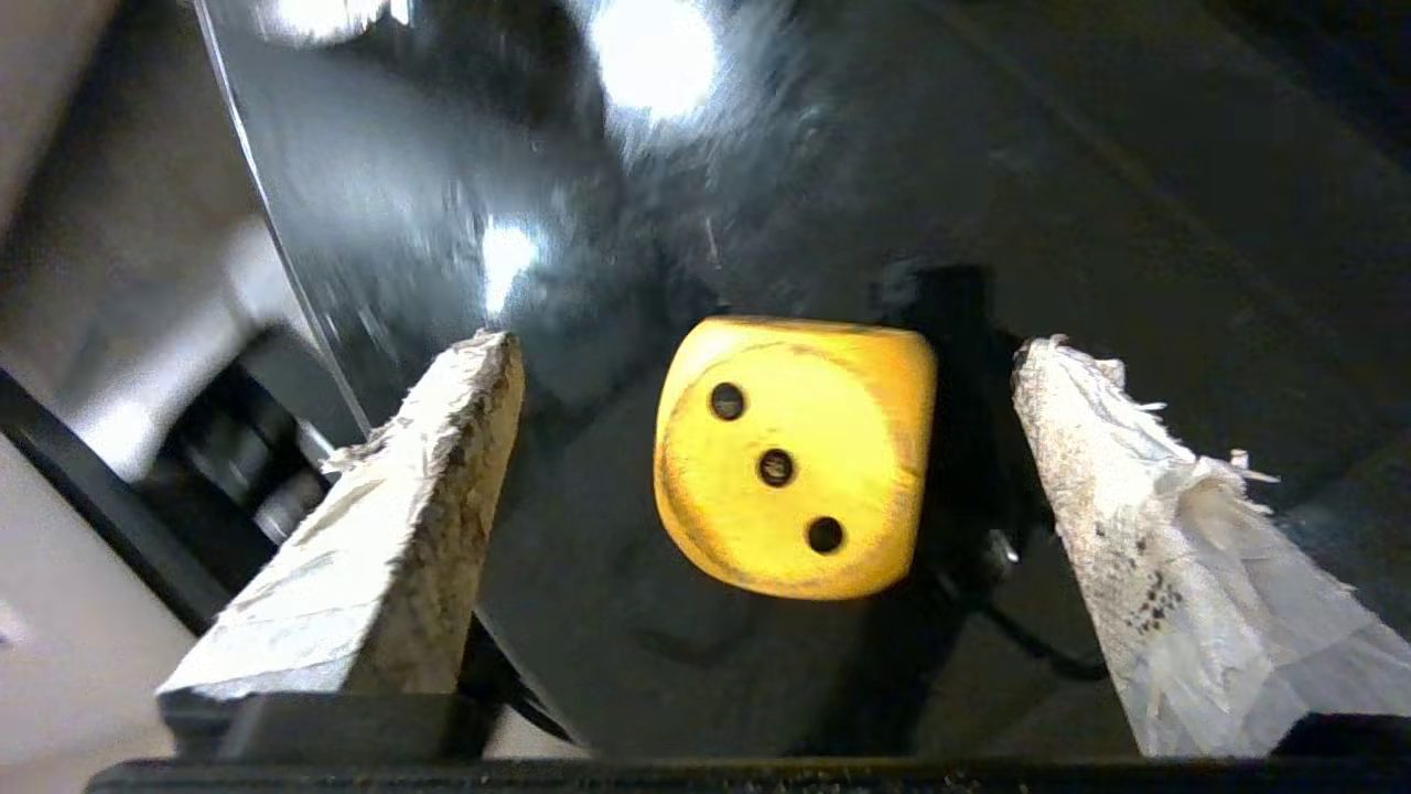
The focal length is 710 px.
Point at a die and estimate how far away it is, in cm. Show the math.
Position in the image: (795, 457)
Edge pixels: (776, 597), (805, 319)
Size in pixels = √((805 − 776)² + (597 − 319)²) = 280 px
True size ≈ 5.0 cm
Distance = focal length × true size / size in pixels = 710 × 5.0 / 280 = 12.7 cm
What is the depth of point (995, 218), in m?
0.161
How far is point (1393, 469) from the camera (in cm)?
14.2
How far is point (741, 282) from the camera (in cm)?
18.0
